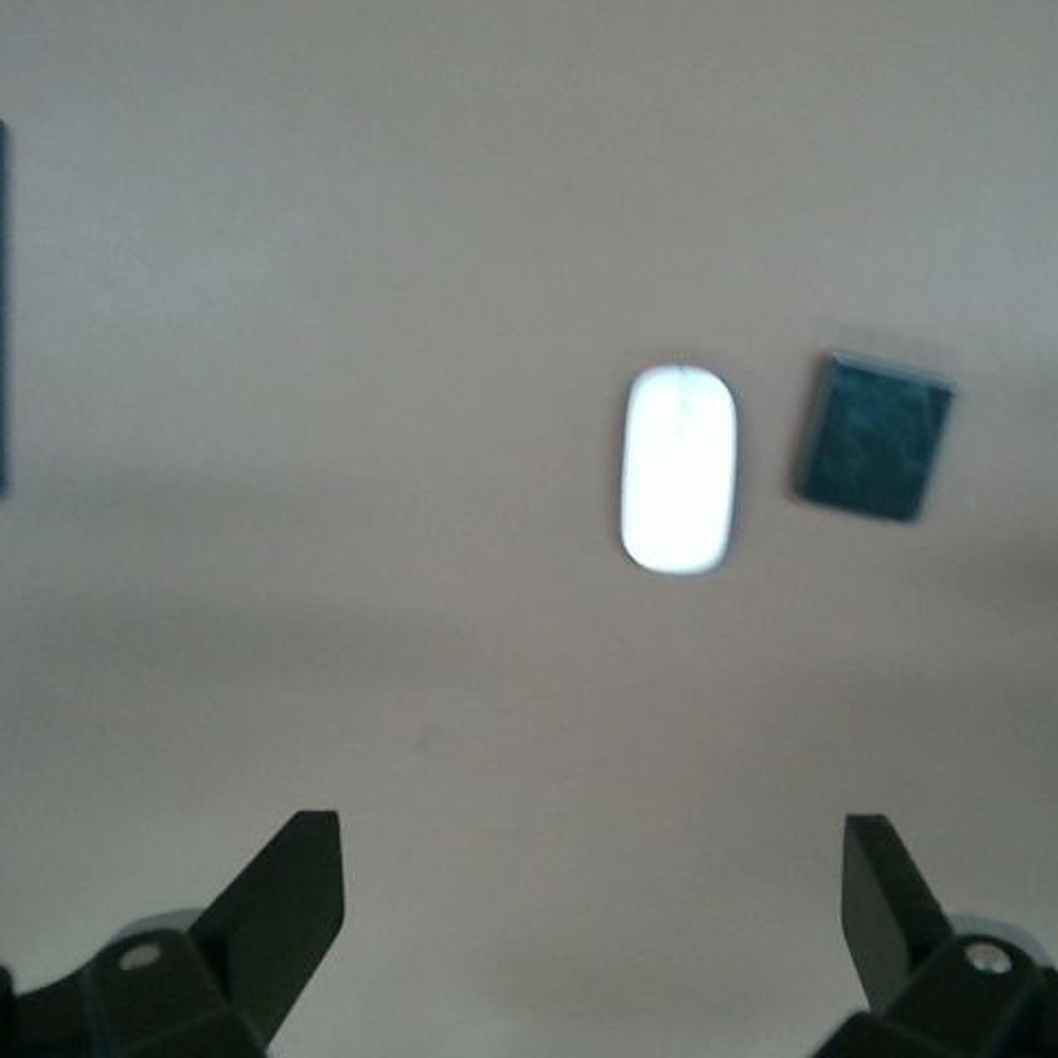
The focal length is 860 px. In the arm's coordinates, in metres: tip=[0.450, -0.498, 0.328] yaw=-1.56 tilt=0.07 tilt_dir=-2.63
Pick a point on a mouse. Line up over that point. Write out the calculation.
Mouse: pixel (677, 468)
Going straight down, the gripper lands at: (609, 560)
Error right in the image ≈ 0.039 m
Error up in the image ≈ 0.055 m
Image right, in the arm's axes = (cos(yaw), sin(yaw)) = (cos(-1.56), sin(-1.56)) = (0.011, -1.000)
Image up, in the arm's axes = (-sin(yaw), cos(yaw)) = (1.000, 0.011)
Move = error right × image right + error up × image up = 0.039 × (0.011, -1.000) + 0.055 × (1.000, 0.011) = (0.055, -0.038) m
New position = tip + move = (0.450, -0.498) + (0.055, -0.038) = (0.505, -0.536) m
Distance to move = √(0.055² + (-0.038)²) = 0.067 m
Lined up before the move (within 0.02 m)? 0.067 ≥ 0.02, so no
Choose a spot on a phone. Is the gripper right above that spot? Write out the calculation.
Phone: pixel (871, 437)
Going straight down, the gripper lands at: (609, 560)
Error right in the image ≈ 0.148 m
Error up in the image ≈ 0.069 m
Image right, in the arm's axes = (cos(yaw), sin(yaw)) = (cos(-1.56), sin(-1.56)) = (0.011, -1.000)
Image up, in the arm's axes = (-sin(yaw), cos(yaw)) = (1.000, 0.011)
Move = error right × image right + error up × image up = 0.148 × (0.011, -1.000) + 0.069 × (1.000, 0.011) = (0.071, -0.147) m
New position = tip + move = (0.450, -0.498) + (0.071, -0.147) = (0.521, -0.645) m
Distance to move = √(0.071² + (-0.147)²) = 0.163 m
Lined up (within 0.02 m)? 0.163 ≥ 0.02, so no
